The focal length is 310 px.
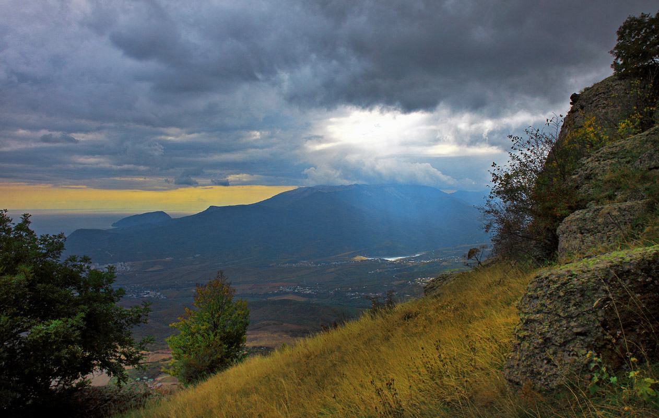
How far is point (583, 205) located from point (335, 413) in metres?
7.52

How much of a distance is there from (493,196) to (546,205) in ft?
14.6

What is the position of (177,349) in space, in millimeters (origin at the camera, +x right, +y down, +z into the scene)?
(-10157, 9391, 20469)

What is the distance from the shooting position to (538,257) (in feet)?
28.2

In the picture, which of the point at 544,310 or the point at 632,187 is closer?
the point at 544,310

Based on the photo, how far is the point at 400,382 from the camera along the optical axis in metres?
4.41

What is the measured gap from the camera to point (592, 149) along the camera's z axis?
426 inches

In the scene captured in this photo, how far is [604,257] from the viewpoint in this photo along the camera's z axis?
3.23m

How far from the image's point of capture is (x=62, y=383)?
14016 mm

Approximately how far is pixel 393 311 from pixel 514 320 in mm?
6184

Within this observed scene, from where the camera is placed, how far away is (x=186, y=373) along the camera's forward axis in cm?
1844

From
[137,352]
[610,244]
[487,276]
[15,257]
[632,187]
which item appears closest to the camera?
[610,244]

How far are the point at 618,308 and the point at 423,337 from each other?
3791 millimetres

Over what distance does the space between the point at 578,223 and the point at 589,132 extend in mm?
7868

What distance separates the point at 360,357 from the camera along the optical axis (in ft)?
21.6

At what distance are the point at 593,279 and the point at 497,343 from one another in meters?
1.72

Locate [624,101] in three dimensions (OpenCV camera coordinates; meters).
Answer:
(12.82, -4.67, 13.34)

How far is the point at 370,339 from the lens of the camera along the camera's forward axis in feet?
26.8

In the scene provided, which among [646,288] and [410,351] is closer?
[646,288]

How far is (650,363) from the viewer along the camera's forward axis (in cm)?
253

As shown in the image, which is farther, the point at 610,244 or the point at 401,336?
the point at 401,336

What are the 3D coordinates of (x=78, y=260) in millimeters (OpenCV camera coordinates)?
(-12404, 2538, 15133)

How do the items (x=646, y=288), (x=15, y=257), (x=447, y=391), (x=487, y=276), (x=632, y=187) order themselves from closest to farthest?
1. (x=646, y=288)
2. (x=447, y=391)
3. (x=632, y=187)
4. (x=487, y=276)
5. (x=15, y=257)
